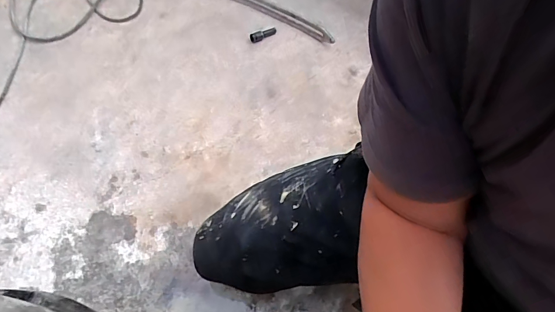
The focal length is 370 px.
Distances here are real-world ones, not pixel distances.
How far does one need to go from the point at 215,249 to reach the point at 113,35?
2.547ft

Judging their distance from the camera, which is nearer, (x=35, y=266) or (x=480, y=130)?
(x=480, y=130)

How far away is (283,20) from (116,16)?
0.490 m

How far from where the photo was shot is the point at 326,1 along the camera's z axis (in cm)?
117.6

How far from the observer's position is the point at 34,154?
0.855 meters

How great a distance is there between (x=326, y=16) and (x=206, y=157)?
62.6 centimetres

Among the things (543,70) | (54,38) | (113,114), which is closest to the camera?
(543,70)

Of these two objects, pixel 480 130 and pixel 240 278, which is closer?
pixel 480 130

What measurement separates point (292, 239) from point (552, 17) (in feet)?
1.383

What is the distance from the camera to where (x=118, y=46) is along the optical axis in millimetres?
1028

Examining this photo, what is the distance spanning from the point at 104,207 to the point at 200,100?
0.342 m

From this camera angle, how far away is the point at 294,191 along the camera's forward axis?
1.799ft

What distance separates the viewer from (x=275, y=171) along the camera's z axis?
87.3cm

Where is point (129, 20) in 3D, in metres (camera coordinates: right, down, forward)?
(-0.436, -0.401, 1.077)

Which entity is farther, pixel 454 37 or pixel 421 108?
pixel 421 108

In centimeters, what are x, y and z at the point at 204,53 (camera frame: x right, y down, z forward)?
(-20.6, -29.1, 103.5)

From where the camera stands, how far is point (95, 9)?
42.33 inches

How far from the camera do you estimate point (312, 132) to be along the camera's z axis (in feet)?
3.067

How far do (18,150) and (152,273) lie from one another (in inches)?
17.51

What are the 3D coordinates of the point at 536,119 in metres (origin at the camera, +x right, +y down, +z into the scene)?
(0.139, -0.019, 0.195)

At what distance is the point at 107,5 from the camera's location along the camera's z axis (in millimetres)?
1080

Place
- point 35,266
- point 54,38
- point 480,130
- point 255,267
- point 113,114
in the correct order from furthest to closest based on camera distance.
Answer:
point 54,38
point 113,114
point 35,266
point 255,267
point 480,130

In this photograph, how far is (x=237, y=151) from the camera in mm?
891
